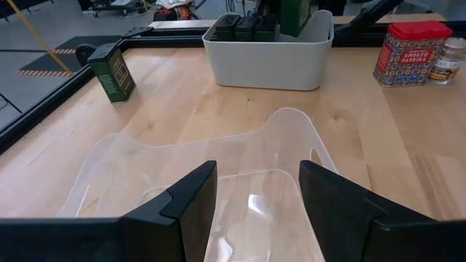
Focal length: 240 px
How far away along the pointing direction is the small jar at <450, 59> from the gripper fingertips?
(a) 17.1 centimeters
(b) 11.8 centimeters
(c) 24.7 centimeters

c

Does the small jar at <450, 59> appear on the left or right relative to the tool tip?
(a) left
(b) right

b

